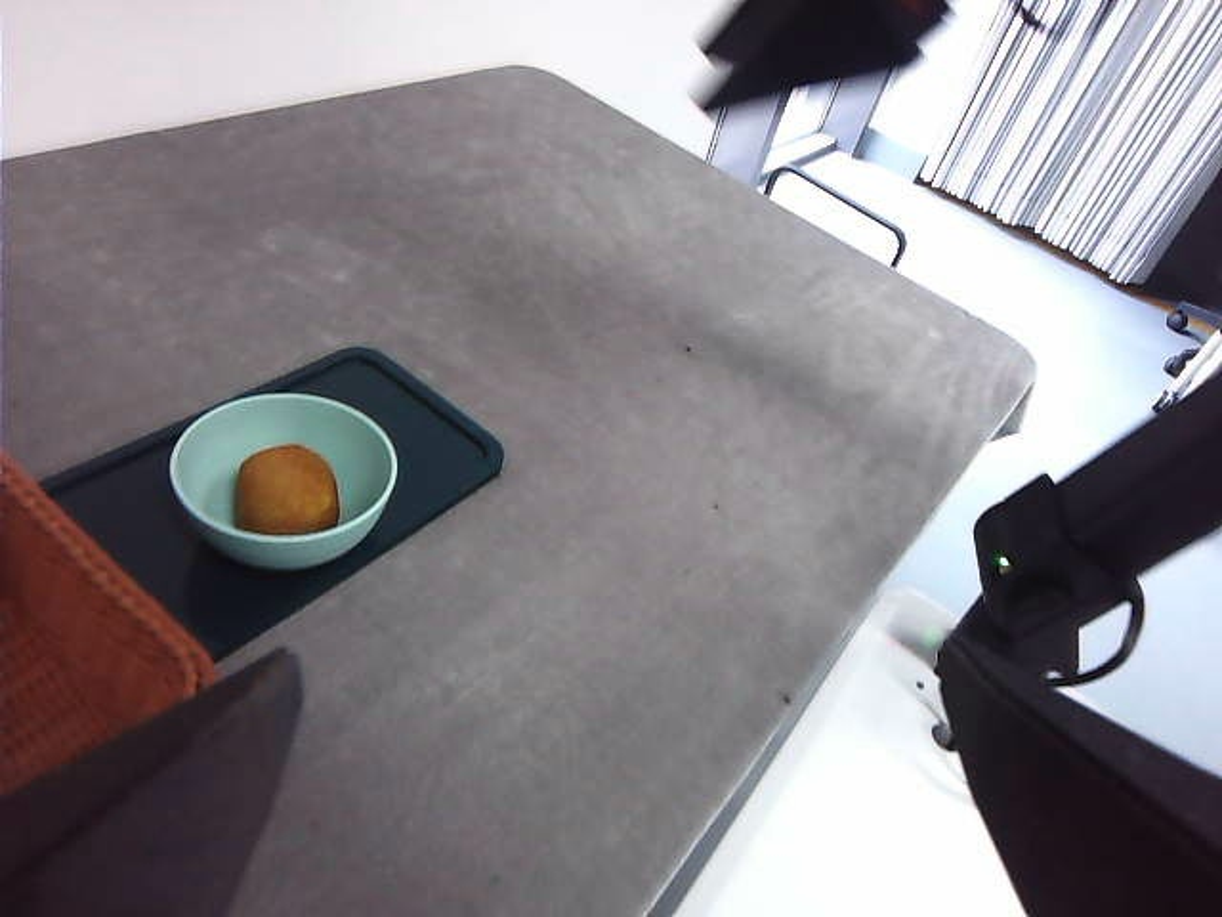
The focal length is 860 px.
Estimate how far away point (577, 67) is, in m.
1.34
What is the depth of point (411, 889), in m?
0.41
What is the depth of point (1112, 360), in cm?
256.8
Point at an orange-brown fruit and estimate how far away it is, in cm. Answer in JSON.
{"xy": [287, 490], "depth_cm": 50.0}
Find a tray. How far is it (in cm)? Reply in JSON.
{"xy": [430, 447], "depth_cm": 61.4}
